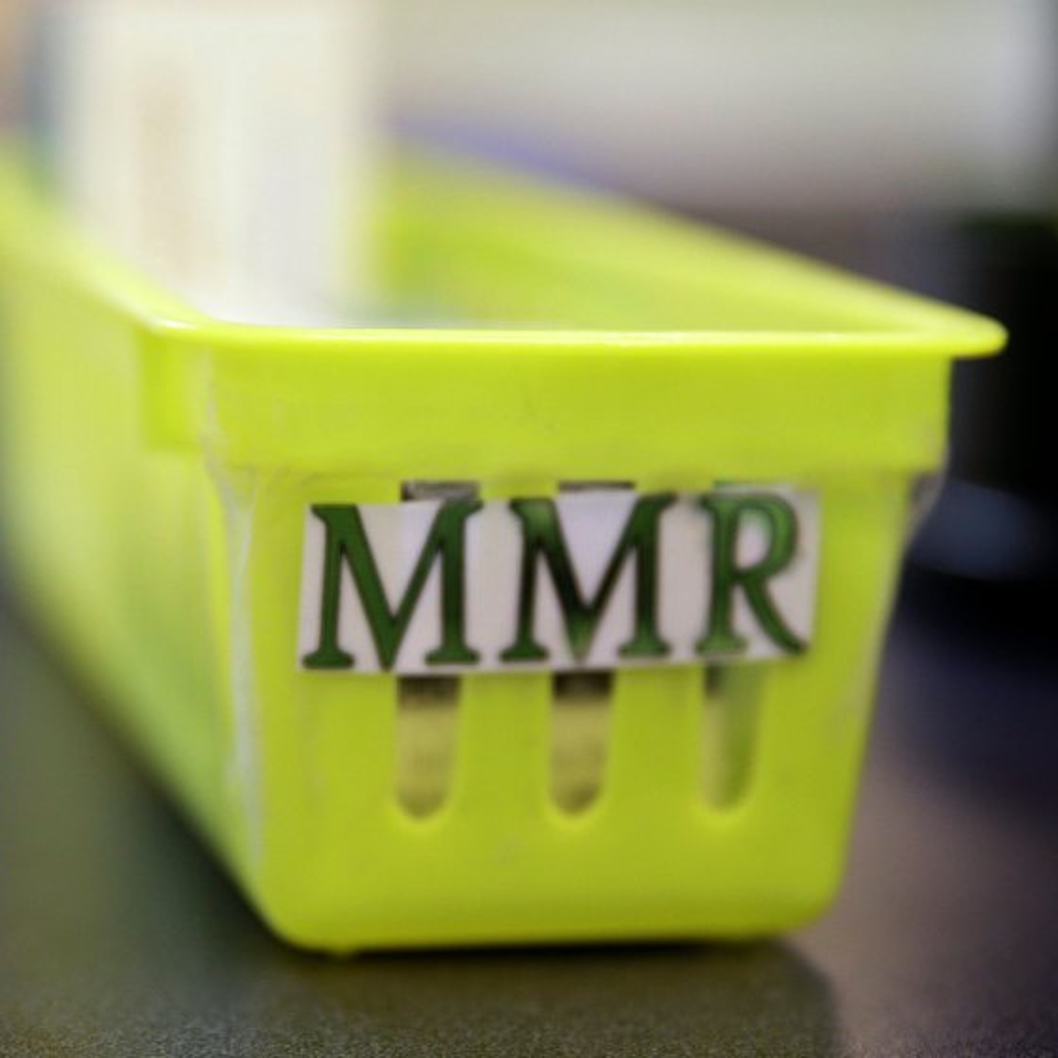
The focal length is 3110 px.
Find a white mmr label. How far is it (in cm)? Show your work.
Position in the image: (560, 580)
Endpoints: (303, 592), (817, 569)
Size in the image = sqrt((817 - 303)^2 + (592 - 569)^2) = 515 px
Actual size: about 4.6 cm
Depth = focal length * actual size / size in the image = 3110 * 4.6 / 515 = 27.8 cm
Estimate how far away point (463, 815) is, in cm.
28.4
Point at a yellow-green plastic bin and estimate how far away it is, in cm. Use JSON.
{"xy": [492, 409], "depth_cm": 27.2}
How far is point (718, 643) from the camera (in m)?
0.282
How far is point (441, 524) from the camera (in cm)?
27.4
